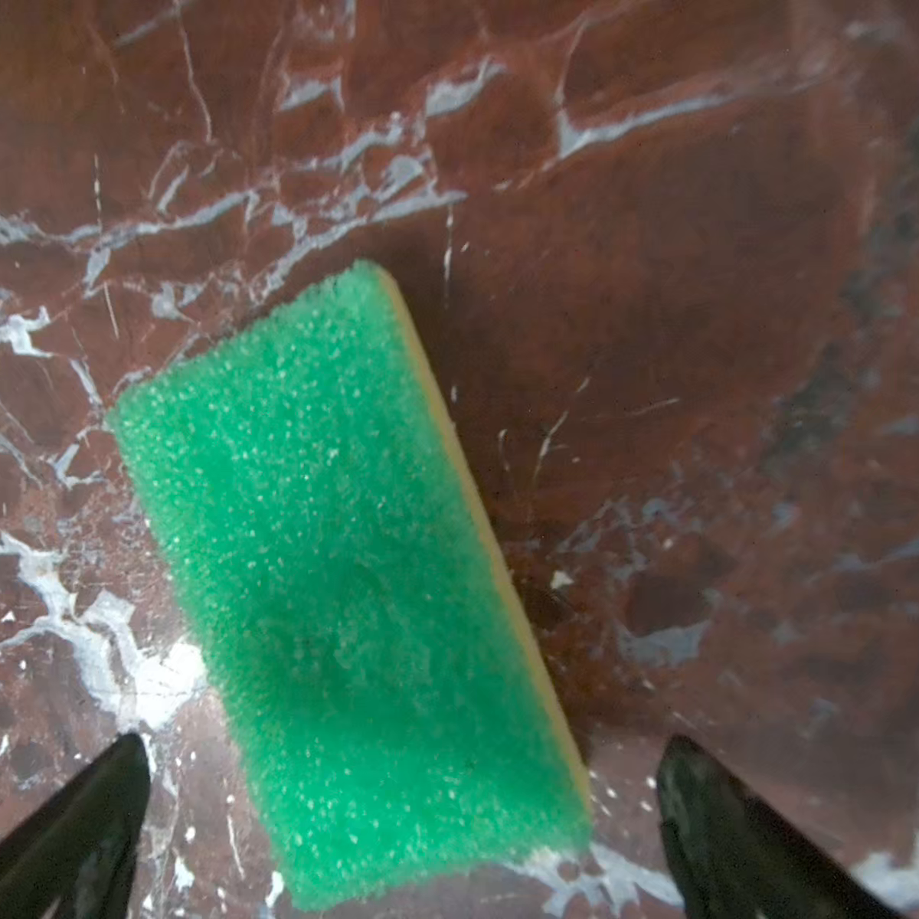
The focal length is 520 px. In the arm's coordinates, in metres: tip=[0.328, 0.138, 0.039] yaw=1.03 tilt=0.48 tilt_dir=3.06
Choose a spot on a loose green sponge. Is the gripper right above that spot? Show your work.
Loose green sponge: pixel (341, 574)
Where the gripper would land: (413, 728)
Gap right in the picture: about -0.015 m
Gap up in the picture: about 0.028 m
Picture right, in the arm's axes = (cos(yaw), sin(yaw)) = (cos(1.03), sin(1.03)) = (0.515, 0.857)
Picture up, in the arm's axes = (-sin(yaw), cos(yaw)) = (-0.857, 0.515)
Move = gap right * picture right + gap up * picture up = -0.015 * (0.515, 0.857) + 0.028 * (-0.857, 0.515) = (-0.032, 0.002) m
Target = tip + move = (0.328, 0.138) + (-0.032, 0.002) = (0.296, 0.140) m
Length of the move = sqrt((-0.032)^2 + 0.002^2) = 0.032 m
Lined up (within 0.02 m)? 0.032 >= 0.02, so no
